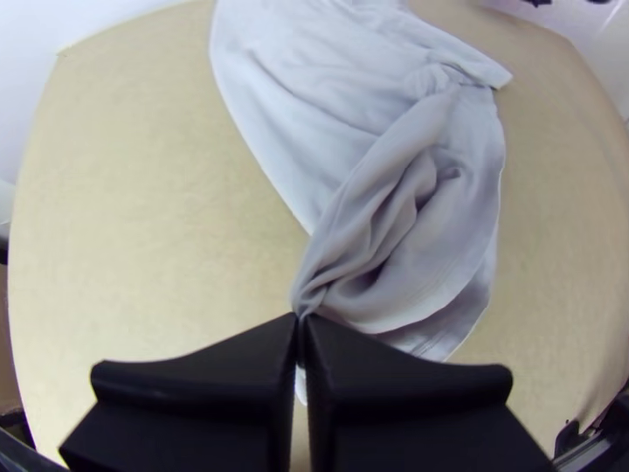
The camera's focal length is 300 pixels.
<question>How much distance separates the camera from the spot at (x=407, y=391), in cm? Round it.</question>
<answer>4 cm.</answer>
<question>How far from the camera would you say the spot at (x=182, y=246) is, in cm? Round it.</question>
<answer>24 cm.</answer>
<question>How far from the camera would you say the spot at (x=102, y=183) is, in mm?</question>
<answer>245 mm.</answer>
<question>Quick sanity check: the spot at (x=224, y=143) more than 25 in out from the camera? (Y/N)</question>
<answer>N.</answer>
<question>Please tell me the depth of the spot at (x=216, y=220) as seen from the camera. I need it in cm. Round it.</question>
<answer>25 cm.</answer>
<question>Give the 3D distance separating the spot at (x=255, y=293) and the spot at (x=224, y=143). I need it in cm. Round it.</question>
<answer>14 cm.</answer>
